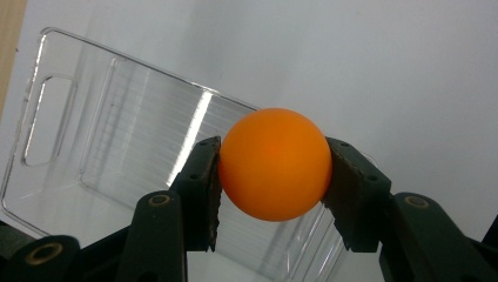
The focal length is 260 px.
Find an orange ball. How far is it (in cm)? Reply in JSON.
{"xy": [275, 158], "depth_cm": 7.3}
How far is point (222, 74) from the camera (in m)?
0.25
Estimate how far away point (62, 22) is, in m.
0.28
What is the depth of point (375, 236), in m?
0.07
